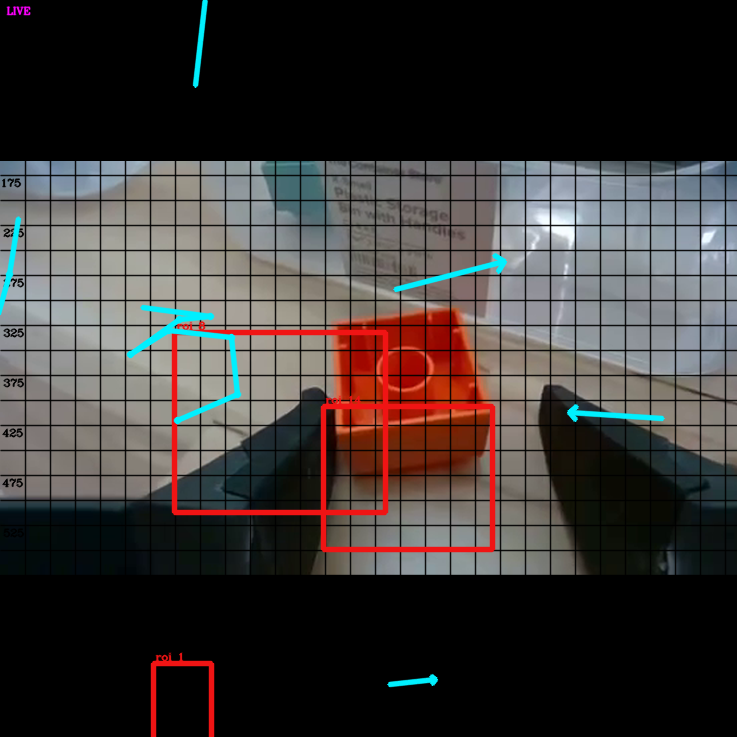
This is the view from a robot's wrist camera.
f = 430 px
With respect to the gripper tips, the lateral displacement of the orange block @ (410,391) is 0.8 cm left.
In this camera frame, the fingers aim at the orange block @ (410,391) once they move up.
